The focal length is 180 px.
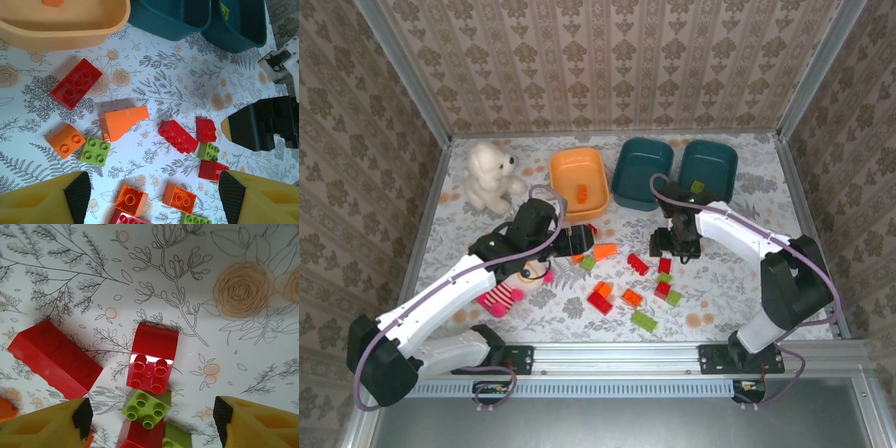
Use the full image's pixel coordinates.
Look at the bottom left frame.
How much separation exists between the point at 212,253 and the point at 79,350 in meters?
0.127

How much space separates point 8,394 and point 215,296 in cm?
22.3

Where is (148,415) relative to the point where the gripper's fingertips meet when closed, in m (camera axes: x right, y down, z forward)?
(-0.003, 0.031, 0.059)

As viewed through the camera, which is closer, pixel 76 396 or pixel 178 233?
pixel 178 233

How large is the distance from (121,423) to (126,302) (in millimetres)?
126

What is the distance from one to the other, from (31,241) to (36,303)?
4.6 cm

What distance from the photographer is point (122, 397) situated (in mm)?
173

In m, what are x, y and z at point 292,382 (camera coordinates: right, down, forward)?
(0.116, 0.039, 0.148)

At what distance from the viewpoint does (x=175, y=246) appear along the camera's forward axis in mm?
120

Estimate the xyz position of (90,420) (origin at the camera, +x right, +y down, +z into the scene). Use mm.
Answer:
(-31, 43, 92)

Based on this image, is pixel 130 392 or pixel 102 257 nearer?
pixel 102 257

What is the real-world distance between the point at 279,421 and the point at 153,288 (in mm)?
104

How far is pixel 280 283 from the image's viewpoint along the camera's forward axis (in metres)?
0.121

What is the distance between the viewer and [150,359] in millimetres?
132

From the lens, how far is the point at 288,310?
0.417ft

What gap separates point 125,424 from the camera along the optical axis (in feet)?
0.552

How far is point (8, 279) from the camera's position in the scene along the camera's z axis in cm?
14.2

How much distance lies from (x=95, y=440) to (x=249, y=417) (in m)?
0.187

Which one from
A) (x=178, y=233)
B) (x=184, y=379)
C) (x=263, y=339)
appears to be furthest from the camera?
(x=184, y=379)

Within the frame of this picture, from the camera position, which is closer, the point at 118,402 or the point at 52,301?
the point at 52,301

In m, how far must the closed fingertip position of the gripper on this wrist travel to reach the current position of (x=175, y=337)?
0.057

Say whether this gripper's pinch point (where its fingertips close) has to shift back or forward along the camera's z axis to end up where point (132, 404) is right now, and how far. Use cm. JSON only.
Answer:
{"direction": "forward", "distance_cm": 5.8}

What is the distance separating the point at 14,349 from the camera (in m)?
0.128

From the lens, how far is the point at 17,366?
174 mm

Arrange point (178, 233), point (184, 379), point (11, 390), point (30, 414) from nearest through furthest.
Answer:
point (30, 414)
point (178, 233)
point (184, 379)
point (11, 390)

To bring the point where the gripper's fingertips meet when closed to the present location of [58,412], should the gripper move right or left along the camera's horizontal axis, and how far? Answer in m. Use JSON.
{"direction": "left", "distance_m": 0.038}

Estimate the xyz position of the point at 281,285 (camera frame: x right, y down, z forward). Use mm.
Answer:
(88, -34, 122)
